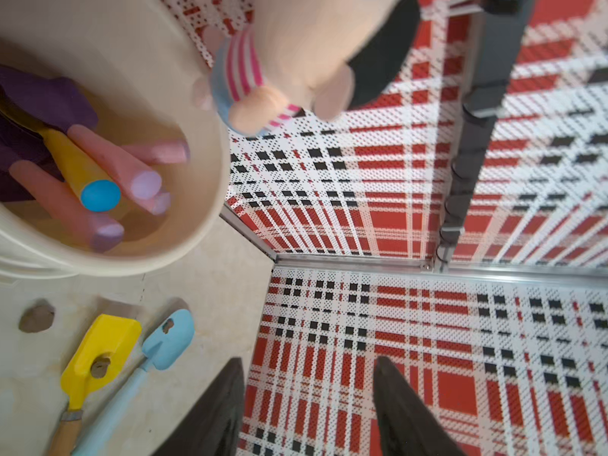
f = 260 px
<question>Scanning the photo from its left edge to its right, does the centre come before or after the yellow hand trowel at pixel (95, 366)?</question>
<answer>after</answer>
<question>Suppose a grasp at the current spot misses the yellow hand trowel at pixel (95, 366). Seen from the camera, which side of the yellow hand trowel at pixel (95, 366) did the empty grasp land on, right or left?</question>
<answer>right</answer>
